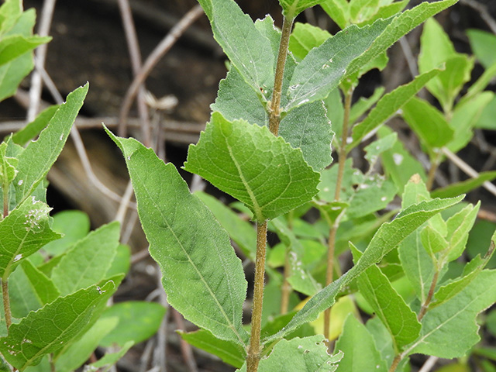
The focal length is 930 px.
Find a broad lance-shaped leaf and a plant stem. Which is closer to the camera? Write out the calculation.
Broad lance-shaped leaf: at (187, 245), depth ≈ 30.3 cm
Plant stem: at (338, 193), depth ≈ 40.0 cm
Depths: 30.3 < 40.0
Closer: broad lance-shaped leaf
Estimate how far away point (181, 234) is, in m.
0.302
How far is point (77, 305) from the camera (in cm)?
30.2
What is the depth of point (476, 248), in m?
0.576
